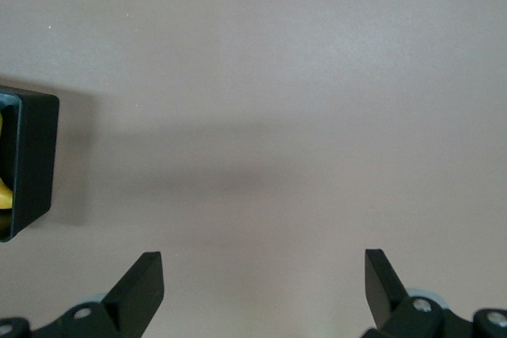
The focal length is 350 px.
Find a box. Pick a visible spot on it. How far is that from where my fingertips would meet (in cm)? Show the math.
Where the fingertips would meet: pixel (264, 256), depth ~ 16.4 cm
Box: pixel (27, 156), depth ~ 54.4 cm
Forward = object depth - fingertip depth = 54.4 - 16.4 = 38.0 cm
Right of the fingertips ~ -40.4 cm
Down from the fingertips ~ -1.9 cm
Straight-line distance = sqrt(forward**2 + right**2 + down**2) = sqrt(38.0**2 + (-40.4)**2 + (-1.9)**2) = 55.5 cm
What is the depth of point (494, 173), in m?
0.621
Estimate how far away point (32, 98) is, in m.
0.537
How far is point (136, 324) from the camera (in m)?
0.124
